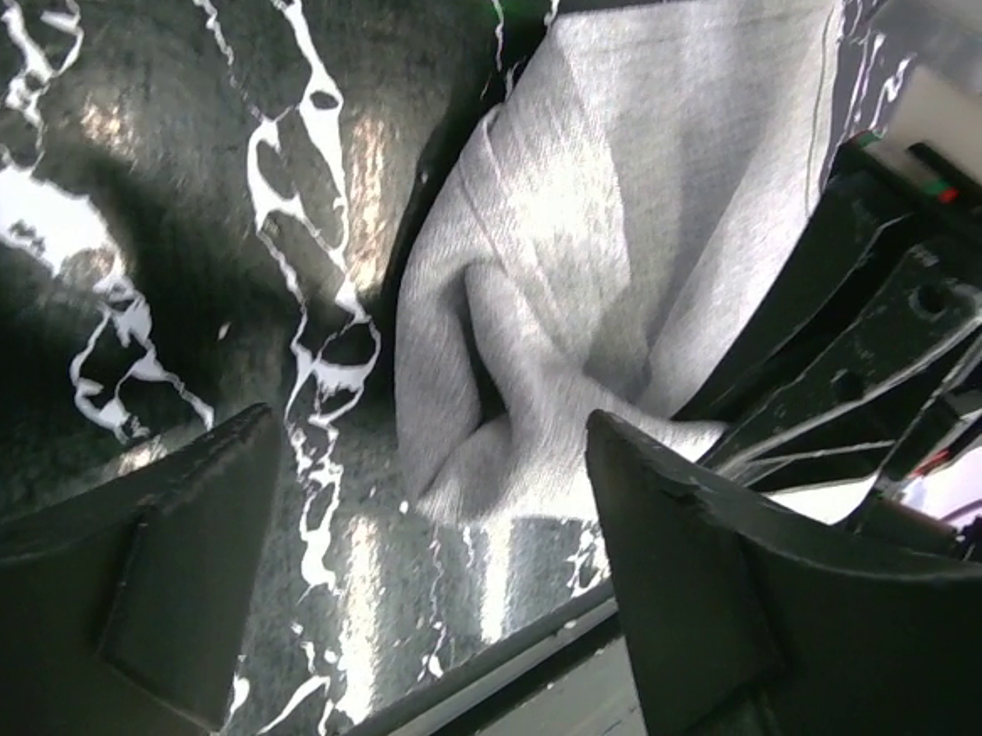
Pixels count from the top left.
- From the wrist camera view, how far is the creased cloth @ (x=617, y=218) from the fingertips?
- 4.3 in.
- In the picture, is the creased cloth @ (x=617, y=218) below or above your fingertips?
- Above.
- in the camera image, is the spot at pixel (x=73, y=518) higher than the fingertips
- No.
